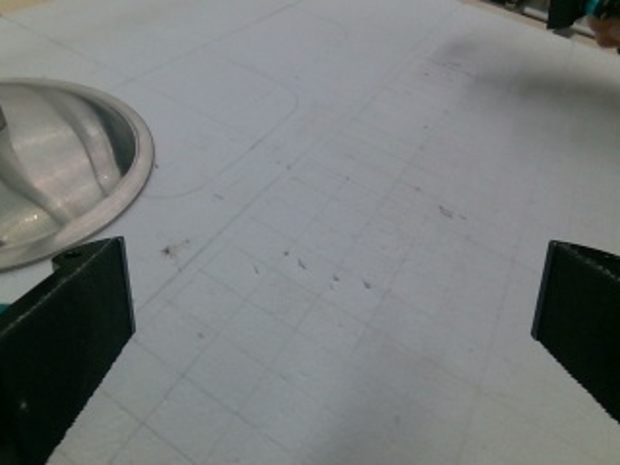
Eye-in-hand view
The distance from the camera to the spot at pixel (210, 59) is 30.4 centimeters.
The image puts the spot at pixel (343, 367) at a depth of 15.9 centimeters.
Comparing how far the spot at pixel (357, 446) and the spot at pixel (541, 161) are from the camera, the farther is the spot at pixel (541, 161).
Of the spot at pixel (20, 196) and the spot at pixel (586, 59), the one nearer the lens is the spot at pixel (20, 196).
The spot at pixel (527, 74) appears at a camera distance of 38.9 centimeters.
